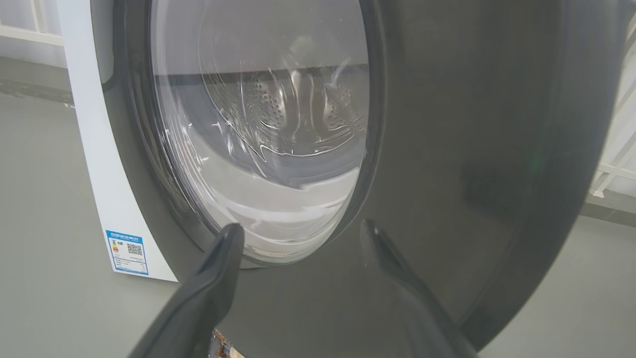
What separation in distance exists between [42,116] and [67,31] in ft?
3.192

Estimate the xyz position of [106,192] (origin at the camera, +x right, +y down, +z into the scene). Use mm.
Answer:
(-341, 23, 470)

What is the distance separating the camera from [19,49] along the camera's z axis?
1.111 m

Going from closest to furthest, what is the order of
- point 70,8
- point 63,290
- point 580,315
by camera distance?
point 70,8 < point 63,290 < point 580,315

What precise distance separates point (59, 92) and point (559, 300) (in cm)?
181.0

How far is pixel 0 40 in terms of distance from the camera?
1086mm

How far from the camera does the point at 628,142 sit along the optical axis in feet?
3.910

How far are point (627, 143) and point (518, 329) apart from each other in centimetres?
105.2

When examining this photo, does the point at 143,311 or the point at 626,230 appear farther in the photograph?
the point at 626,230

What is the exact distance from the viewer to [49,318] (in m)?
0.487

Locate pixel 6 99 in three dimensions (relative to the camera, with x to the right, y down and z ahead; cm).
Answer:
(-118.9, -30.3, 106.3)

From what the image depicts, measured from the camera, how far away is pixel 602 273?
97.9cm

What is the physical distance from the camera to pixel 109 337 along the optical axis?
19.14 inches

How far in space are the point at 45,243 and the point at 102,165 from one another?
0.332m

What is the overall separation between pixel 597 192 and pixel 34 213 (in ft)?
6.484

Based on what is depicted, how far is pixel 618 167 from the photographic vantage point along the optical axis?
1.247 m

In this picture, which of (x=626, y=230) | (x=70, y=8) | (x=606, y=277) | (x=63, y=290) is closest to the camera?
(x=70, y=8)

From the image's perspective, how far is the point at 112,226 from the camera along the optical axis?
1.667 ft

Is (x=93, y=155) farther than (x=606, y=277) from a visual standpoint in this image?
No

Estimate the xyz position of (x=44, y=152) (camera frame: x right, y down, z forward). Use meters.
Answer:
(-0.822, -0.079, 0.855)

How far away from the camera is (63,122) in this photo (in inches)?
40.00

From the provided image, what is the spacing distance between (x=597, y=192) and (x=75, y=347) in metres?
1.815
